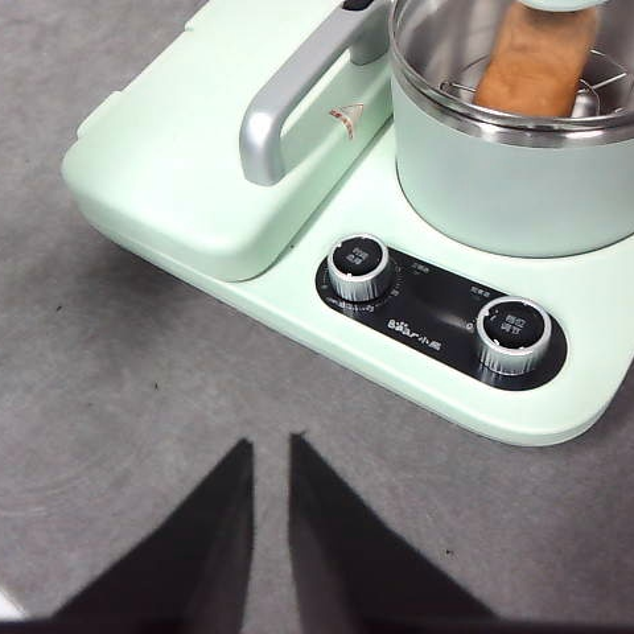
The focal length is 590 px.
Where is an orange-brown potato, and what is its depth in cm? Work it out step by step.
Pixel: (534, 60)
Opposite edges: (496, 39), (583, 66)
Size in pixels = sqrt((583 - 496)**2 + (66 - 39)**2) = 91 px
Actual size ~ 4.3 cm
Distance = focal length * actual size / size in pixels = 590 * 4.3 / 91 = 27.9 cm
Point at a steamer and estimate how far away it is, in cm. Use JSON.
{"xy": [521, 185], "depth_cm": 27.6}
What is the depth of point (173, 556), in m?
0.078
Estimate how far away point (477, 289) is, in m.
0.310
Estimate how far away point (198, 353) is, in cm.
39.7
